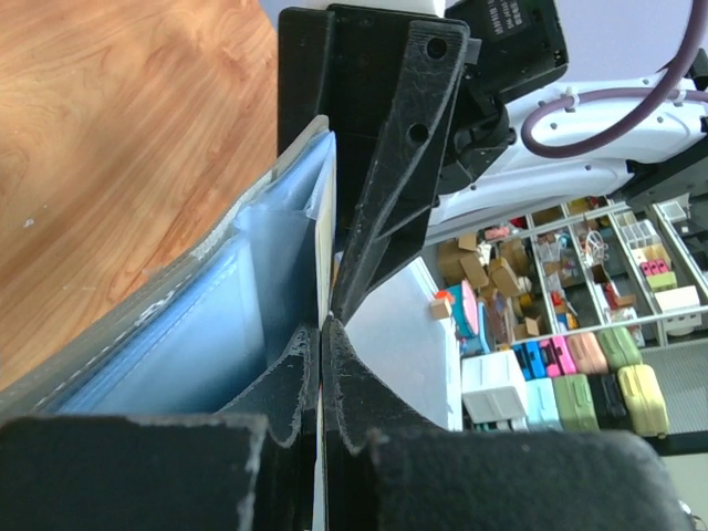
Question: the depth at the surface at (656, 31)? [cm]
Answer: ~63.6 cm

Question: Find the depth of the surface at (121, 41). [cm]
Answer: ~35.9 cm

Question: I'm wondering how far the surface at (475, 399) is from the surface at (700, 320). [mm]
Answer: ~2049 mm

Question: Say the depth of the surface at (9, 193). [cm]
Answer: ~24.8 cm

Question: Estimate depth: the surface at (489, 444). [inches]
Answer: ~1.3 in

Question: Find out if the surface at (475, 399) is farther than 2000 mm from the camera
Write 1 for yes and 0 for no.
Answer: 1

